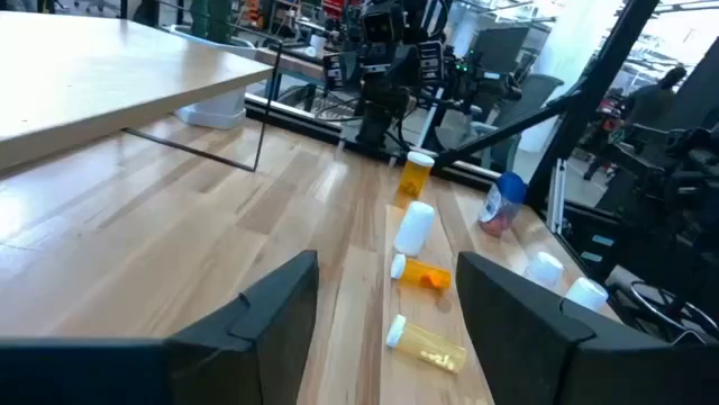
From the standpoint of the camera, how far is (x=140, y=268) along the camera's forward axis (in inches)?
11.98

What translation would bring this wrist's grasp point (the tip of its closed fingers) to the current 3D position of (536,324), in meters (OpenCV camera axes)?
(0.023, 0.003, -0.042)

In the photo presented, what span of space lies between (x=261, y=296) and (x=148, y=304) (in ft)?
0.830

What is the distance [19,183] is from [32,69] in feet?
0.654

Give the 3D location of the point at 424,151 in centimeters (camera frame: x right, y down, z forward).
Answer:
(12.8, -11.2, 75.1)

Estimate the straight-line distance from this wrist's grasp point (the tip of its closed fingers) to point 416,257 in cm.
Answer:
34.8

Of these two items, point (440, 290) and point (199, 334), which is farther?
point (440, 290)

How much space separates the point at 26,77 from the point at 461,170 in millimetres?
699

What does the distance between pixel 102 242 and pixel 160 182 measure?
126 mm

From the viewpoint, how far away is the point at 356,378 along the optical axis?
27.6 cm

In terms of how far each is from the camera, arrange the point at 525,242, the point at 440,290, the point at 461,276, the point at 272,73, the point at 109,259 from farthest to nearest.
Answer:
the point at 525,242, the point at 272,73, the point at 440,290, the point at 109,259, the point at 461,276

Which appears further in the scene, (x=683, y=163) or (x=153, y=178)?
(x=683, y=163)

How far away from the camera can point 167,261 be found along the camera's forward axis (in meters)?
0.320

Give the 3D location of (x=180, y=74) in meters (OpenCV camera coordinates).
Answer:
(-0.152, -0.109, 0.302)

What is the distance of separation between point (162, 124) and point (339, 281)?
0.419m

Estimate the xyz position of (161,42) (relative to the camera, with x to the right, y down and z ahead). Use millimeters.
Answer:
(-218, -177, 392)

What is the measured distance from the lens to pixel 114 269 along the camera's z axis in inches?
11.60

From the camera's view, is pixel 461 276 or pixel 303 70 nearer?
pixel 461 276

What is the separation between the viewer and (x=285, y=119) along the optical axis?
2.431ft

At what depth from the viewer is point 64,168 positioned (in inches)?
15.54

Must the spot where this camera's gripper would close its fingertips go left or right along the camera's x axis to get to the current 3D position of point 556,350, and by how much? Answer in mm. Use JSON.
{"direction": "right", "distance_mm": 24}

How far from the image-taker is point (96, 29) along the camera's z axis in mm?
352

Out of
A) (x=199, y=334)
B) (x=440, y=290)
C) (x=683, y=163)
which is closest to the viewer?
(x=199, y=334)

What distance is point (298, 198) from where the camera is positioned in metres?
0.495

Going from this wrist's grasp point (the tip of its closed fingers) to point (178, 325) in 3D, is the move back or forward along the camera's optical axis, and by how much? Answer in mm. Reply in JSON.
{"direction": "forward", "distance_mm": 158}

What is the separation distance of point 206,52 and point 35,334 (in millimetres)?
319

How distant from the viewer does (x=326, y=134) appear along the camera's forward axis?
74.4 cm
